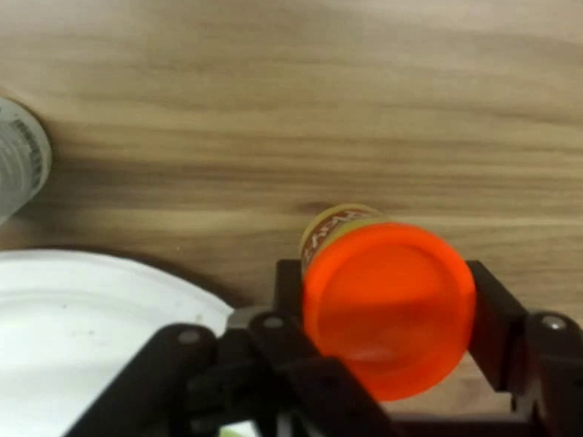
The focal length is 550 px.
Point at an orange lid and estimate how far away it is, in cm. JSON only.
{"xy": [389, 294], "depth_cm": 15.2}
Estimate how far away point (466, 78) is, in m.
0.205
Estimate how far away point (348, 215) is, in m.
0.184
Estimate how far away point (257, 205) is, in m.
0.215
